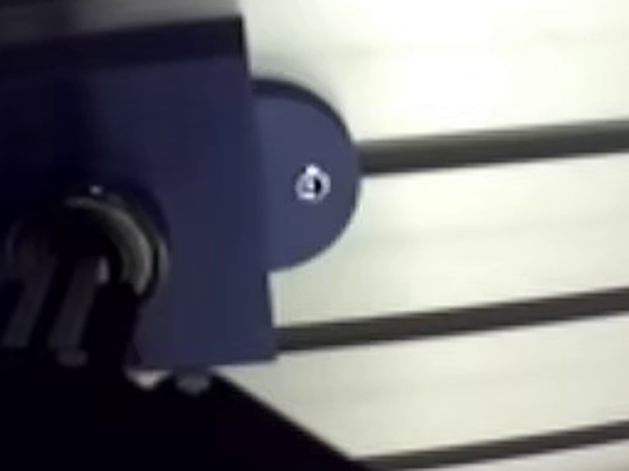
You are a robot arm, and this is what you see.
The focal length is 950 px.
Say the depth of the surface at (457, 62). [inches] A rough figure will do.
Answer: 8 inches
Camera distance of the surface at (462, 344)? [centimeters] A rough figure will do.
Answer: 25 centimeters
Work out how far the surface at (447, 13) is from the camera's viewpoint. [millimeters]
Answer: 204 millimeters
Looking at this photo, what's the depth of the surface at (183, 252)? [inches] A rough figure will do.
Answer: 8 inches
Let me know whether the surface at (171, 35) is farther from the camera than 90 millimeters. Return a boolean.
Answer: true
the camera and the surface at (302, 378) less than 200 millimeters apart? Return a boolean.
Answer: false
